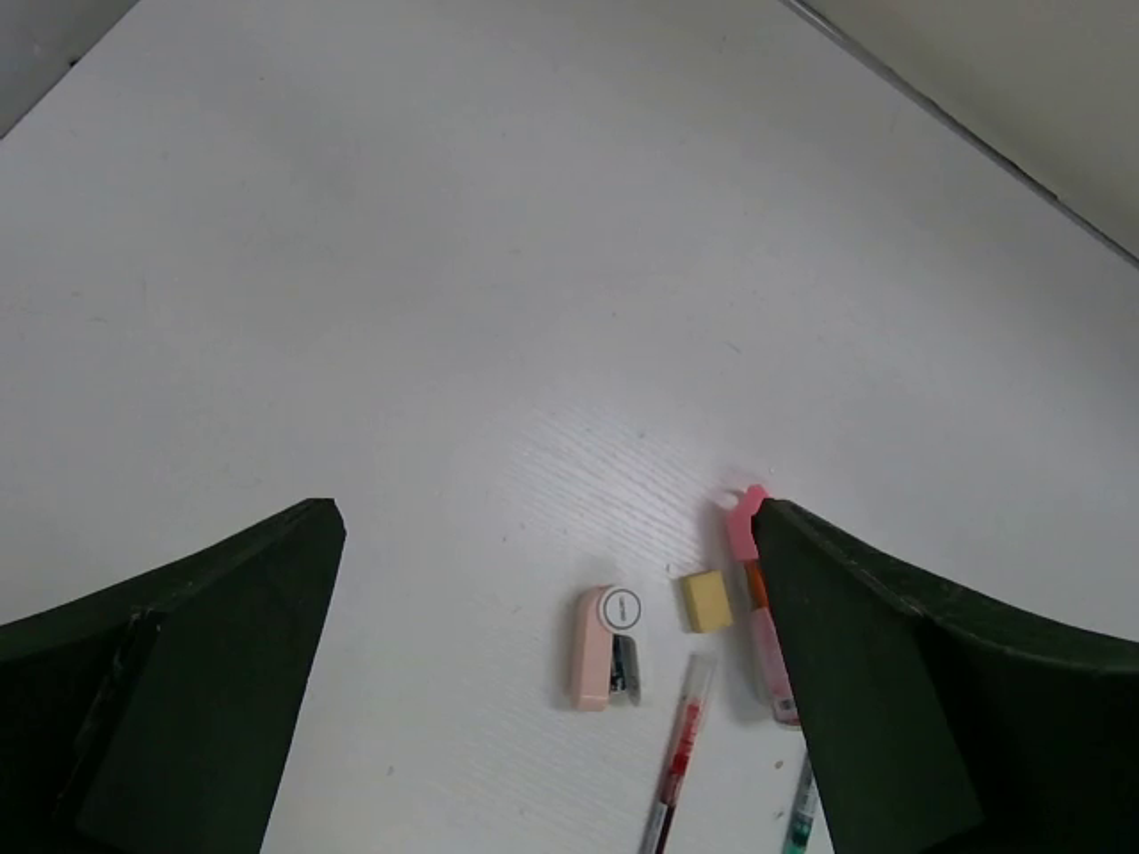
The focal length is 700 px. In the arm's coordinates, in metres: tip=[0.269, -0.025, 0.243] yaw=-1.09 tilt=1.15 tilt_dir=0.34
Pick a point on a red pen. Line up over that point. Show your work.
Red pen: pixel (698, 684)
Spot straight below the gripper: (437, 570)
Offset right in the picture ≈ 0.150 m
Offset up in the picture ≈ -0.063 m
Picture right, in the arm's axes = (cos(yaw), sin(yaw)) = (cos(-1.09), sin(-1.09)) = (0.462, -0.887)
Picture up, in the arm's axes = (-sin(yaw), cos(yaw)) = (0.887, 0.462)
Move = offset right × picture right + offset up × picture up = 0.150 × (0.462, -0.887) + (-0.063) × (0.887, 0.462) = (0.013, -0.162) m
Goal = tip + move = (0.269, -0.025) + (0.013, -0.162) = (0.282, -0.187) m
Length of the move = √(0.013² + (-0.162)²) = 0.163 m
Lined up already (within 0.02 m)? 0.163 ≥ 0.02, so no
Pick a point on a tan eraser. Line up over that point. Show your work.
Tan eraser: pixel (705, 595)
Spot straight below the gripper: (437, 570)
Offset right in the picture ≈ 0.150 m
Offset up in the picture ≈ -0.014 m
Picture right, in the arm's axes = (cos(yaw), sin(yaw)) = (cos(-1.09), sin(-1.09)) = (0.462, -0.887)
Picture up, in the arm's axes = (-sin(yaw), cos(yaw)) = (0.887, 0.462)
Move = offset right × picture right + offset up × picture up = 0.150 × (0.462, -0.887) + (-0.014) × (0.887, 0.462) = (0.057, -0.140) m
Goal = tip + move = (0.269, -0.025) + (0.057, -0.140) = (0.326, -0.165) m
Length of the move = √(0.057² + (-0.140)²) = 0.151 m
Lined up already (within 0.02 m)? 0.151 ≥ 0.02, so no
